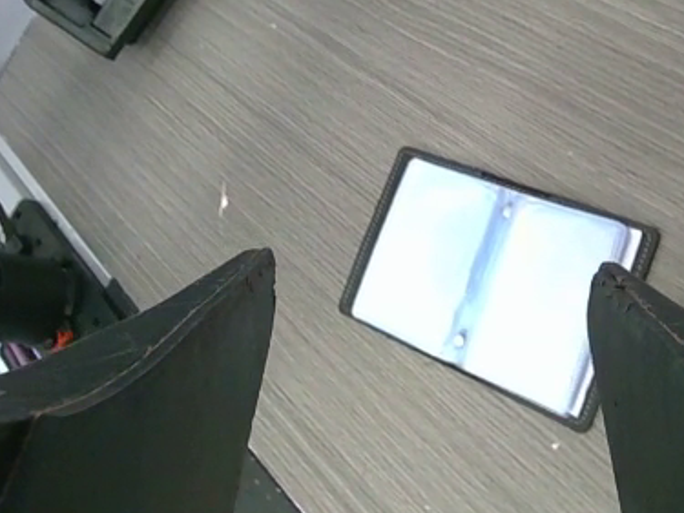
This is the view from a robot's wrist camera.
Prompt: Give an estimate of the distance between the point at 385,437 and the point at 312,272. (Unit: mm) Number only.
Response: 107

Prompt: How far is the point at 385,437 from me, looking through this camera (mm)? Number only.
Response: 397

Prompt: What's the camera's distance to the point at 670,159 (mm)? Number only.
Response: 326

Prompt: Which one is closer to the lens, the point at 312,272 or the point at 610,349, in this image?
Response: point at 610,349

